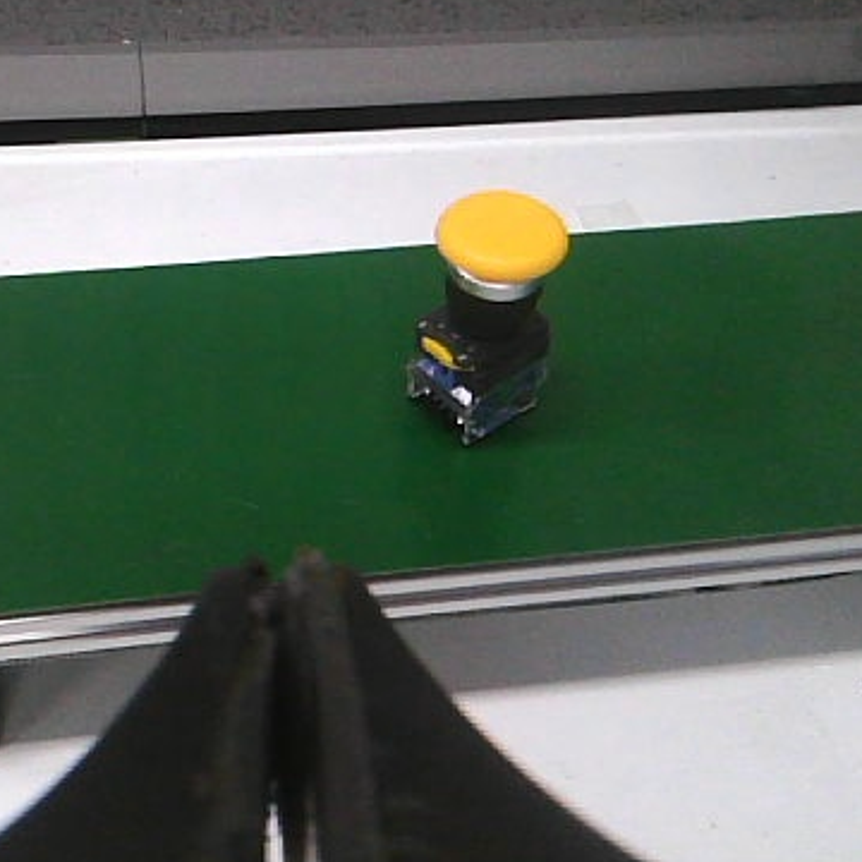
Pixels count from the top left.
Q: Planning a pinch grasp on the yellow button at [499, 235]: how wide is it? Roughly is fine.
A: approx. 4 cm
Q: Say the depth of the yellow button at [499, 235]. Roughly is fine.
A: approx. 34 cm
